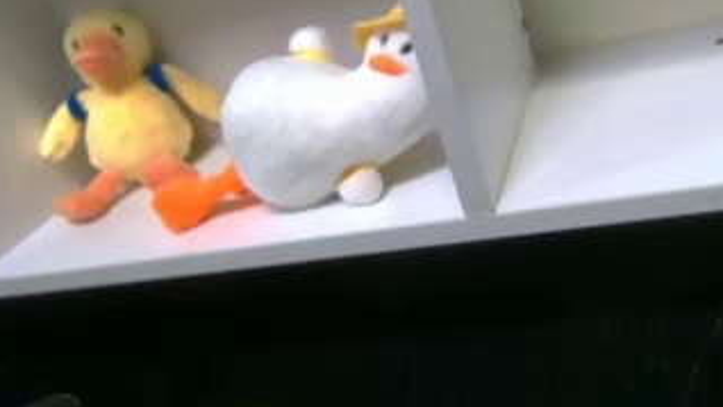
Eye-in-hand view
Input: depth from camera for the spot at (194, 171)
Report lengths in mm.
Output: 451 millimetres
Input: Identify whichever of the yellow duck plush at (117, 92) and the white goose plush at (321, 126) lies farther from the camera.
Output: the yellow duck plush
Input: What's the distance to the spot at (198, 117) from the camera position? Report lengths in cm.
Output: 51.8 centimetres
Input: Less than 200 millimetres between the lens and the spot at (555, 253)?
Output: no
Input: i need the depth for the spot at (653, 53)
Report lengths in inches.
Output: 16.6 inches
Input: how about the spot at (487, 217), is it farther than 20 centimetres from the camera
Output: yes
